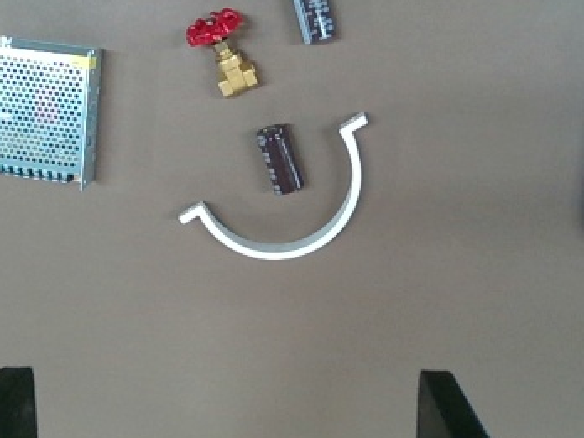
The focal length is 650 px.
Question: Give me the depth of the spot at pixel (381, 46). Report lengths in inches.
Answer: Approximately 23.1 in.

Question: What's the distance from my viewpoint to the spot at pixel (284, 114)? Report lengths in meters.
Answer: Approximately 0.608 m.

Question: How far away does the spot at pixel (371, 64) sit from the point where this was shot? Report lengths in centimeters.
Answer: Approximately 59.3 cm.

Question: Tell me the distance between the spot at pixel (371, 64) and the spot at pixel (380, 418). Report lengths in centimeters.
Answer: Approximately 36.7 cm.

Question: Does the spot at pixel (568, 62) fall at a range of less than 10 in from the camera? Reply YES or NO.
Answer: NO.

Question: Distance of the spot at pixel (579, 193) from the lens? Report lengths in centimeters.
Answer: Approximately 62.7 cm.

